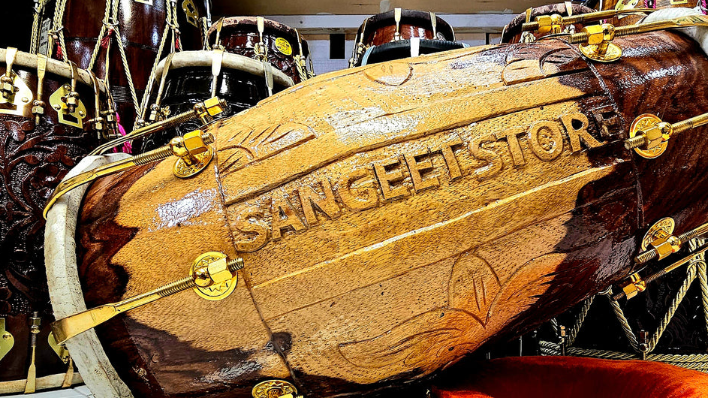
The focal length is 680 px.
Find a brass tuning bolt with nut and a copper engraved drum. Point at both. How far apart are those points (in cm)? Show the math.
Brass tuning bolt with nut: at (200, 279), depth ≈ 45.0 cm
Copper engraved drum: at (396, 221), depth ≈ 45.1 cm
Difference across the image ≈ 13.4 cm
Depth difference = 45.1 − 45.0 = 0.1 cm
Total distance = √(difference across the image² + depth difference²) = √(13.4² + 0.1²) = 13.4 cm
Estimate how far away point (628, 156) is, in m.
0.477
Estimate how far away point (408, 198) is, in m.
0.452
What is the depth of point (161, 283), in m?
0.459
